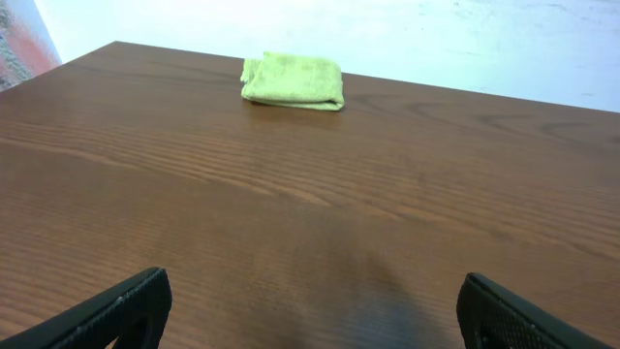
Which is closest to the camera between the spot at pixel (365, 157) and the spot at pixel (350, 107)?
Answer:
The spot at pixel (365, 157)
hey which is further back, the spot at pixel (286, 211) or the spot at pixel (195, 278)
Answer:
The spot at pixel (286, 211)
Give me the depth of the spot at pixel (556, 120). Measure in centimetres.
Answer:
49.7 centimeters
